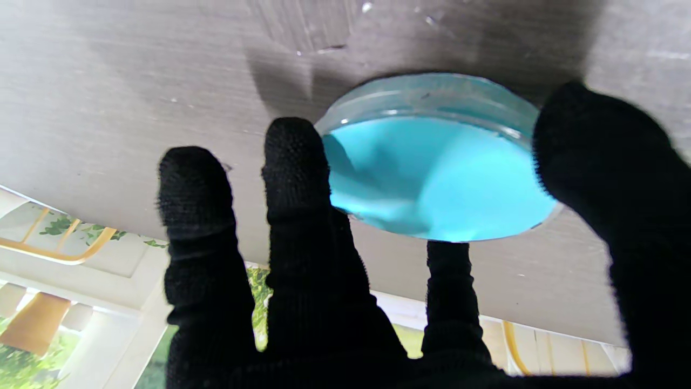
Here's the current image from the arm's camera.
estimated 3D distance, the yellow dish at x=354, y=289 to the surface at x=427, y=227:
can't see any yellow dish
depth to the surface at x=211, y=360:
0.075 metres
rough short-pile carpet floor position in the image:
no rough short-pile carpet floor visible
